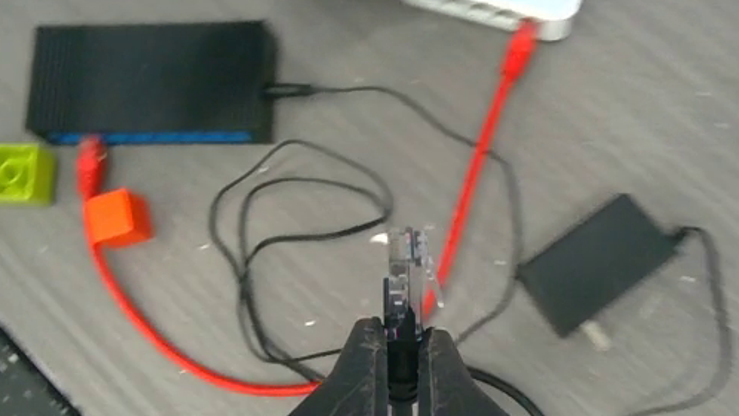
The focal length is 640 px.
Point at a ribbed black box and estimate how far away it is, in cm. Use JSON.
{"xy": [152, 83], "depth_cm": 36.2}
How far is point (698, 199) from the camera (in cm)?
35.7
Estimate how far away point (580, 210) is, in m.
0.36
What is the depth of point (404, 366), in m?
0.12
